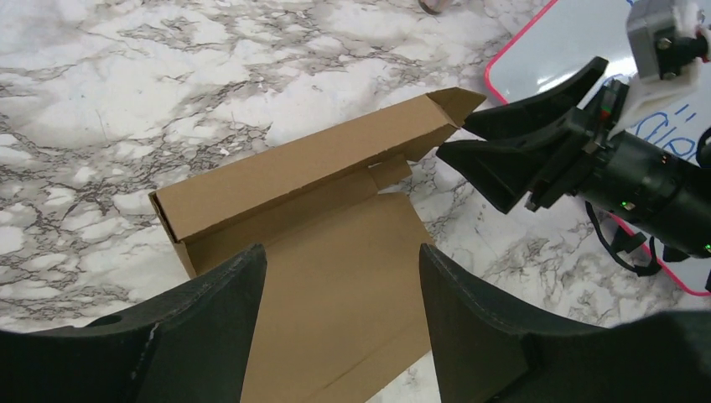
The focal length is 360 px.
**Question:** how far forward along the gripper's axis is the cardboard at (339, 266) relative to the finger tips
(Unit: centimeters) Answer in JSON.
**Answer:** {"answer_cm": 9.7}

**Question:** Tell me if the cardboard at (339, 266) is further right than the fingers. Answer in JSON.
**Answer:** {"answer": false}

